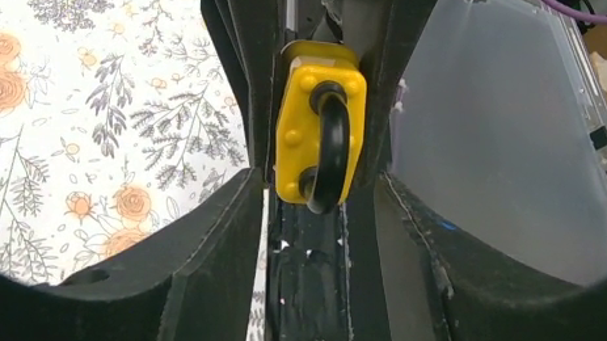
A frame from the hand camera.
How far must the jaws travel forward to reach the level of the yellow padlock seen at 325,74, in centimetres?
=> Approximately 2.4 cm
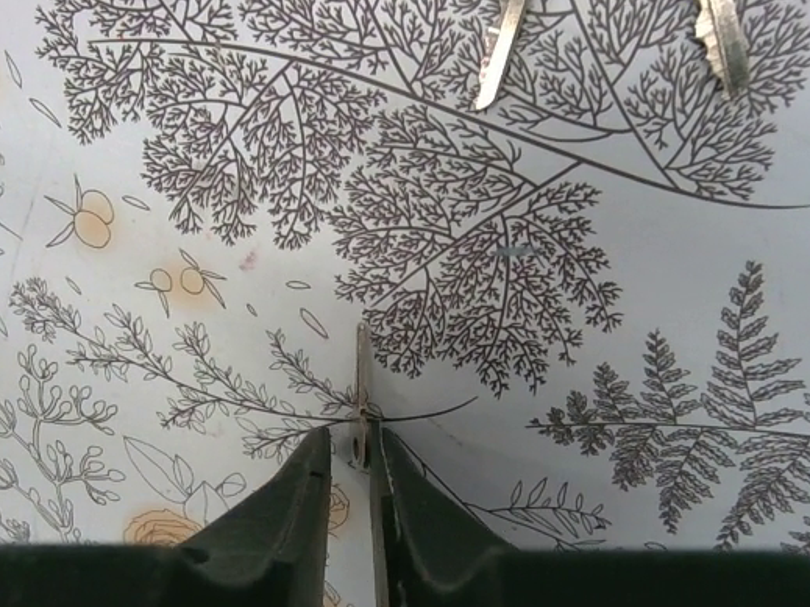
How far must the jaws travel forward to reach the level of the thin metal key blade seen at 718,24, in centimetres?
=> Approximately 2.6 cm
